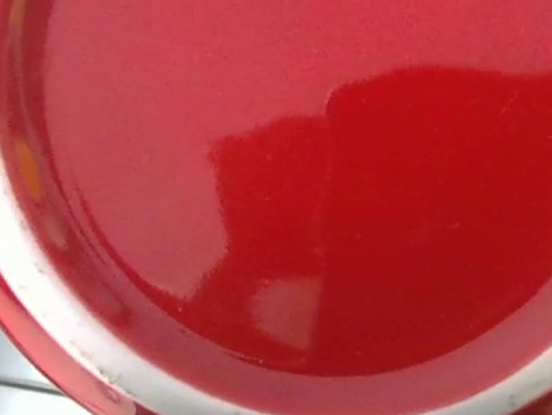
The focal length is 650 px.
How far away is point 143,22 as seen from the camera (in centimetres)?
7.9

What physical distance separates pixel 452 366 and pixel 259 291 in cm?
2.3

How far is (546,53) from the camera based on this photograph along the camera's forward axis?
7.2cm

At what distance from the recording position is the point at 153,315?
7.5 cm

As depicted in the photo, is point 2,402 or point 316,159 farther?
point 2,402

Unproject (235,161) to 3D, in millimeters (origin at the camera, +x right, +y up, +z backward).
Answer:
(-4, 5, -77)

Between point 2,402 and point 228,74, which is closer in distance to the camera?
point 228,74

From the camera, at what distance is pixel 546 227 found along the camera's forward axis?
2.81 inches

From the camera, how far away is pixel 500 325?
70mm

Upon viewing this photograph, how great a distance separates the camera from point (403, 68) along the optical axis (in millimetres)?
76

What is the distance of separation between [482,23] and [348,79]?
1.7 centimetres

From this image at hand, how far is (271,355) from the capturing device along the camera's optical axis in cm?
7.3

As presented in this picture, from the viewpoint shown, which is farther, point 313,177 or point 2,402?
point 2,402

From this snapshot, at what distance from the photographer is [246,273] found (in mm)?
74

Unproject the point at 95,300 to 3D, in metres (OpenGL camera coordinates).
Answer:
(-0.019, -0.010, -0.074)

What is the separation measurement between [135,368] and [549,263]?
0.048 meters

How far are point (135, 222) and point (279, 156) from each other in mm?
18

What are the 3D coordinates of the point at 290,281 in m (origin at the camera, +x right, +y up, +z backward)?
(0.002, -0.008, -0.074)

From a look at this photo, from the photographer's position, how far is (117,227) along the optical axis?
0.077 m

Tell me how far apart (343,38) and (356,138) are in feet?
0.039
